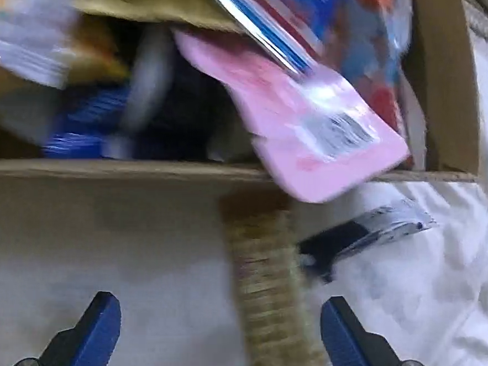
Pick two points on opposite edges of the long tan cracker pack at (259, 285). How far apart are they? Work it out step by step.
Actual span ~ 3.5 cm
Edges: (232, 291), (302, 277)
Span in pixels = sqrt((302 - 232)**2 + (291 - 277)**2) = 71 px
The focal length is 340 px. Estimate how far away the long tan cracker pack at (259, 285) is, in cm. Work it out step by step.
Depth = focal length * actual span / span in pixels = 340 * 3.5 / 71 = 16.8 cm
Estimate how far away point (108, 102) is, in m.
0.127
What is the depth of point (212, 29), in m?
0.110
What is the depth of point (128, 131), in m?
0.136
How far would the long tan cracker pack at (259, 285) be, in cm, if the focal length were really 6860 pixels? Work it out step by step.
Depth = focal length * actual span / span in pixels = 6860 * 3.5 / 71 = 338.2 cm
